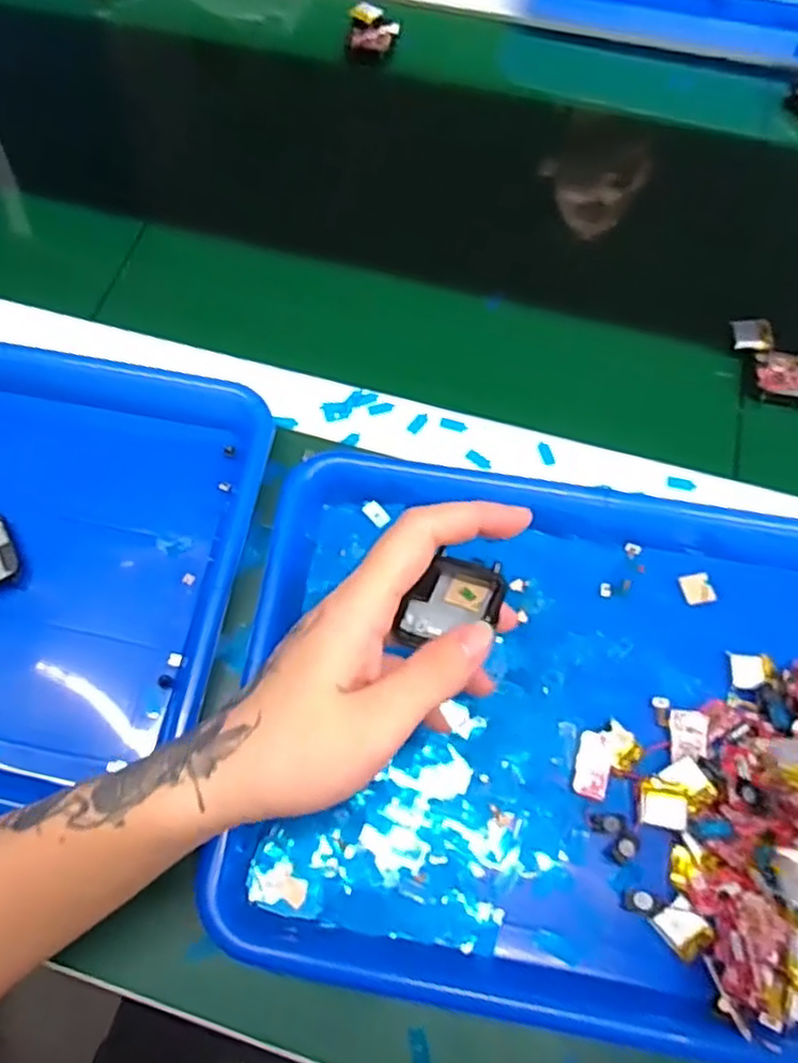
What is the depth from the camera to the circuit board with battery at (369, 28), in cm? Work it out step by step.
Edge pixels: (368, 3), (368, 62)
Real size across the view ≈ 4.8 cm
Apparent size = 62 − 3 = 59 px
Focal length ≈ 710 px
Distance from the camera = focal length × real size ÷ apparent size = 710 × 4.8 ÷ 59 = 57.8 cm
